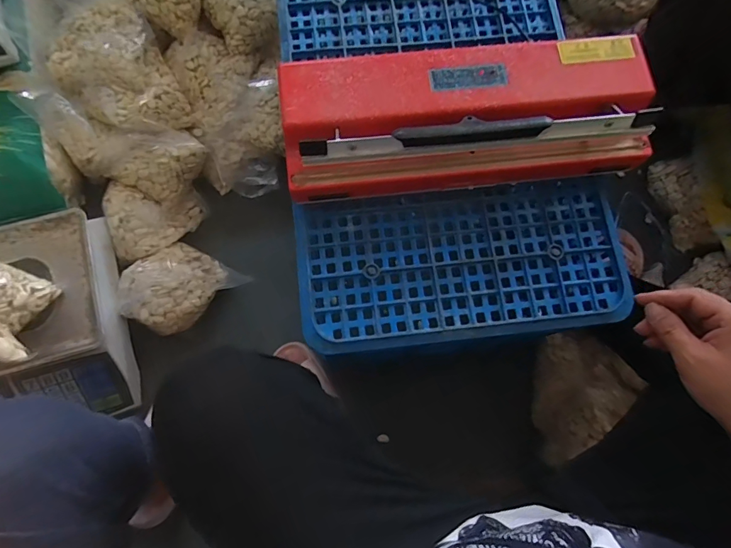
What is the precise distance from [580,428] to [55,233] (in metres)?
0.921

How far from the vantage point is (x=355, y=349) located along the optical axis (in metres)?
0.498

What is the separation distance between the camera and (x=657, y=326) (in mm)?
364

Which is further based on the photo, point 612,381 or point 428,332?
point 612,381

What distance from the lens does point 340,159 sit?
458mm

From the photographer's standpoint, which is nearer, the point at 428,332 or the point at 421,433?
the point at 428,332

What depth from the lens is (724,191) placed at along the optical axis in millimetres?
813

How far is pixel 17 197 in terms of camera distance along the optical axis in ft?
2.357

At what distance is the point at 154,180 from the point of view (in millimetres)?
768

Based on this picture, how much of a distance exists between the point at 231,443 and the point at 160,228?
0.556 m

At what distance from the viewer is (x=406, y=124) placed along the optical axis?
47.2 cm

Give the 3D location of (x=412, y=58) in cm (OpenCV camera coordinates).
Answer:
(5.3, -24.6, 48.1)

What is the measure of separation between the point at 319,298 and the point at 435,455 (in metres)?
0.428

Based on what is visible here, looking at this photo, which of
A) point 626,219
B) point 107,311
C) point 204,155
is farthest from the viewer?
point 626,219

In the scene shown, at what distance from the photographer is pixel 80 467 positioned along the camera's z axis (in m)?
0.363

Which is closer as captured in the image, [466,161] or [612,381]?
[466,161]

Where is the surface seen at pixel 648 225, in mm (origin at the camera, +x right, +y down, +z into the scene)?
(587, -101, 877)

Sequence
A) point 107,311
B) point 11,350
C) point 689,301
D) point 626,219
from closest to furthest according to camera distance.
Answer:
point 689,301, point 11,350, point 107,311, point 626,219

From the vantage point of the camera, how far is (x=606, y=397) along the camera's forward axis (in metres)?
0.692

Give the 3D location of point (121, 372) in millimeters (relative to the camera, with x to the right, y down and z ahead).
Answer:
(-408, 165, 706)

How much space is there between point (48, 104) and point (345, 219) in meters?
0.574

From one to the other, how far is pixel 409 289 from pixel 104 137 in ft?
2.117

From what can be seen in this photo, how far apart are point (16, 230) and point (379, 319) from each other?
0.639 metres
